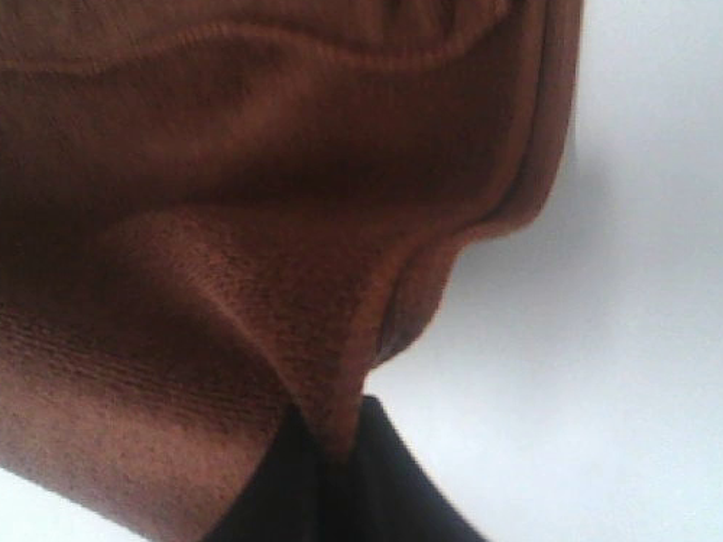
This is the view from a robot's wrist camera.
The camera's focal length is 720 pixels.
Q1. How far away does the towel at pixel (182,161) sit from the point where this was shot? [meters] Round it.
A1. 0.19 meters

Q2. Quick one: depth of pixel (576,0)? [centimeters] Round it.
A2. 15 centimeters

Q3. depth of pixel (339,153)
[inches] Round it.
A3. 7 inches

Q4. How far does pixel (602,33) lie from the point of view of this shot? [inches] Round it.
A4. 6 inches

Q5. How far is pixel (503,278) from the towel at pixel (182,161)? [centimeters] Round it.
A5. 9 centimeters

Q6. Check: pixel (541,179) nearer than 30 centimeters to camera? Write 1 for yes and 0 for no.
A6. 1

